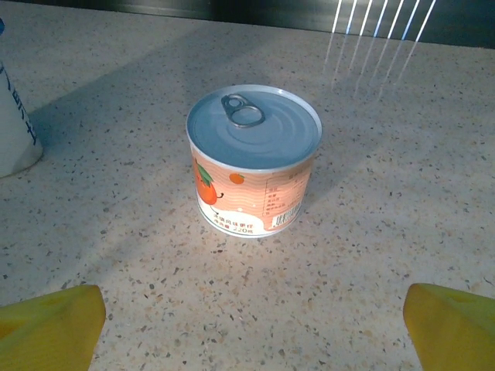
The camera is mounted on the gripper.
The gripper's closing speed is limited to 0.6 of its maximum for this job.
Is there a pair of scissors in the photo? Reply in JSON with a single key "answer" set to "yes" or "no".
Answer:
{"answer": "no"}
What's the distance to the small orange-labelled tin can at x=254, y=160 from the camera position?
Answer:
5.8in
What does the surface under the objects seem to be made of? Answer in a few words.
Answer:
Speckled stone or terrazzo
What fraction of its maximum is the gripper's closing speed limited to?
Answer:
The gripper's closing speed is limited to 0.6 of its maximum.
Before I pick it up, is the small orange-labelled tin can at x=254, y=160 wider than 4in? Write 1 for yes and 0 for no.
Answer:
0
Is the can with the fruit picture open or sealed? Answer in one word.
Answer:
Sealed
